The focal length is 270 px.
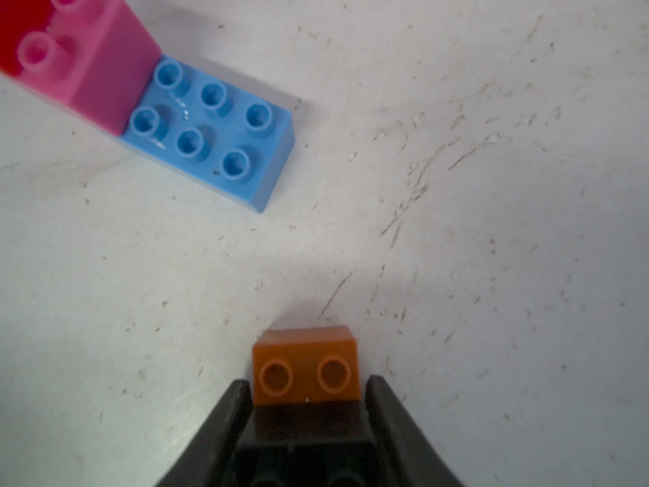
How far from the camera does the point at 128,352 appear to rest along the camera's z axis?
98 millimetres

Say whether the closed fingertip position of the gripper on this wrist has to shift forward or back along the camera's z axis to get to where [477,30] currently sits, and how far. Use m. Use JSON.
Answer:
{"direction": "forward", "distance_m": 0.018}

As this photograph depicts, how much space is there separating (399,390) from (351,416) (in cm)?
3.0

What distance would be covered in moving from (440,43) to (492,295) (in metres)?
0.095

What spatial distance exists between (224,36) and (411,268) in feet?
0.378

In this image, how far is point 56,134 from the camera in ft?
0.339

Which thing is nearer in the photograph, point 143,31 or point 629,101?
point 143,31

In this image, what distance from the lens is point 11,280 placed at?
98 millimetres

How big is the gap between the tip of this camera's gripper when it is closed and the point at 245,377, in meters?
0.024

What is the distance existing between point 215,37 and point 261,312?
0.347 ft

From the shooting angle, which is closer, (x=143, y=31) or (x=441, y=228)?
(x=143, y=31)

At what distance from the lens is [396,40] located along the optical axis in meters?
0.112

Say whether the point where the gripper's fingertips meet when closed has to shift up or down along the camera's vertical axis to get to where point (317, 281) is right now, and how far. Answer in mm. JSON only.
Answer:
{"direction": "up", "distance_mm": 36}

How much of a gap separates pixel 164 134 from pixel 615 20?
0.589 ft

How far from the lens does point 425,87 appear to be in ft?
0.365

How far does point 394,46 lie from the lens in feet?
0.368

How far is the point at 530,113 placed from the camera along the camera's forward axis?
112 mm

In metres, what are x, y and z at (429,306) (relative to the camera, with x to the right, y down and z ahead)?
(0.038, 0.022, 0.104)

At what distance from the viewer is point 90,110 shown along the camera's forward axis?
7.1 cm

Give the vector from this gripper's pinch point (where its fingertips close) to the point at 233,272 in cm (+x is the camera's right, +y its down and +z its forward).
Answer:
(-2.9, -3.9, 0.6)

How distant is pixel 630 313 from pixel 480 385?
60 mm

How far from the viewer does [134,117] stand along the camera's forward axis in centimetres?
8.1

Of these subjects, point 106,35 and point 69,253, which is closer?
point 106,35

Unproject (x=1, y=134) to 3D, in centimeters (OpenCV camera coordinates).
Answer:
(-13.3, -4.2, 10.2)

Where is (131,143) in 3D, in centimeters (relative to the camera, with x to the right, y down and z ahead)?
(-6.3, -3.0, 8.4)
